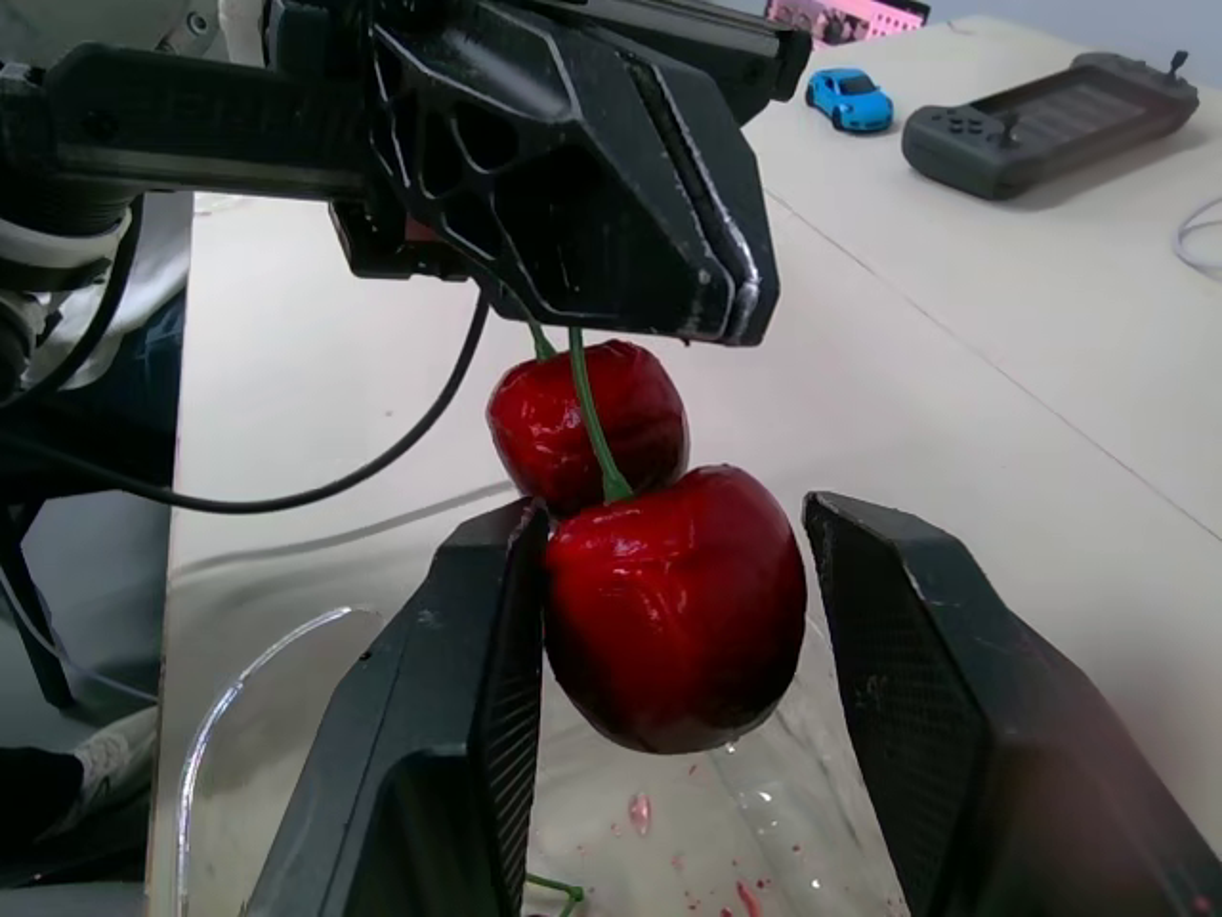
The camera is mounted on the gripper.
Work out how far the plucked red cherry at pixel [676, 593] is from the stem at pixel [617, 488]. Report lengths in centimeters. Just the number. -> 1.9
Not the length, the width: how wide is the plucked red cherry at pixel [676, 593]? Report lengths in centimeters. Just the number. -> 3.0
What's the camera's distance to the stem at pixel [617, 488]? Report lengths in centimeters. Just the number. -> 9.1
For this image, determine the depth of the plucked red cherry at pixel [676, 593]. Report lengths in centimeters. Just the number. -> 7.6
